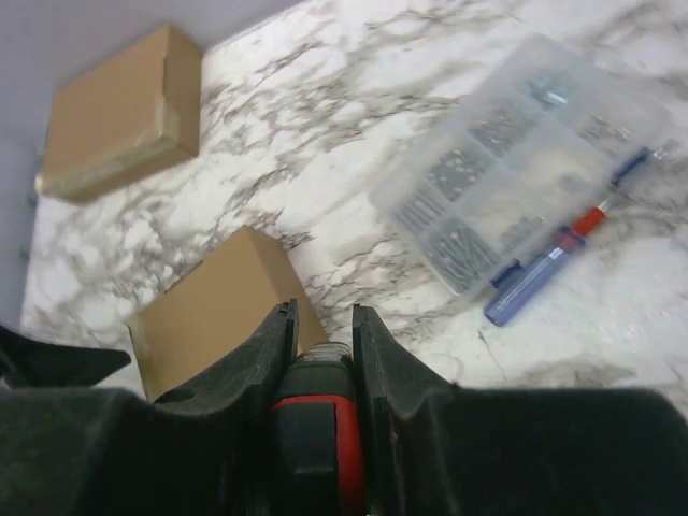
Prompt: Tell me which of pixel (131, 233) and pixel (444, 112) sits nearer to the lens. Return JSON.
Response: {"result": "pixel (444, 112)"}

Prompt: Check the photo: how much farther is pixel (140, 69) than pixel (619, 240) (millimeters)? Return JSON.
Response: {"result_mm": 257}

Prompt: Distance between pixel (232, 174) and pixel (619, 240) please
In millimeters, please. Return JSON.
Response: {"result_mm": 428}

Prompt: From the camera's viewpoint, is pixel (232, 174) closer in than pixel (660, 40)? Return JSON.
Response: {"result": false}

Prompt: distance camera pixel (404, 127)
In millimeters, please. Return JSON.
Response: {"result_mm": 435}

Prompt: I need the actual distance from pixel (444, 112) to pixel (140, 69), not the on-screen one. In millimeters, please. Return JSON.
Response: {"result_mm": 434}

